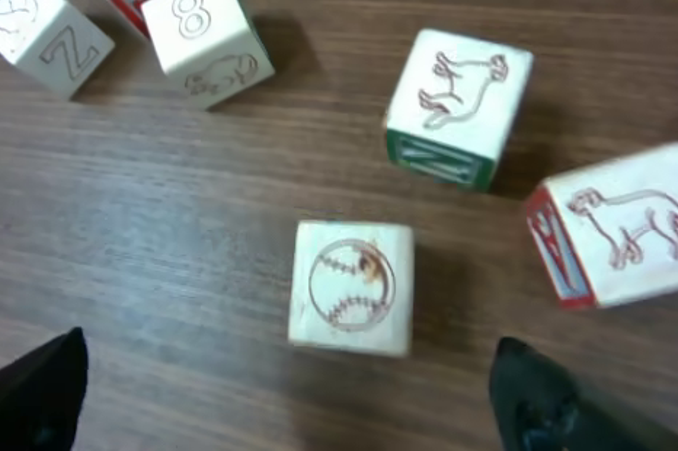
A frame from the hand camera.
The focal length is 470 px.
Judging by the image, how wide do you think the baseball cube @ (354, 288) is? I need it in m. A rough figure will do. 0.03 m
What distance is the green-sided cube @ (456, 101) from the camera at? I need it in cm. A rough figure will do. 12 cm
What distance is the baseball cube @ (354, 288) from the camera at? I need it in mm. 114 mm
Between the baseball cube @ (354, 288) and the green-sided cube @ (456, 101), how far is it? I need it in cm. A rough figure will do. 5 cm
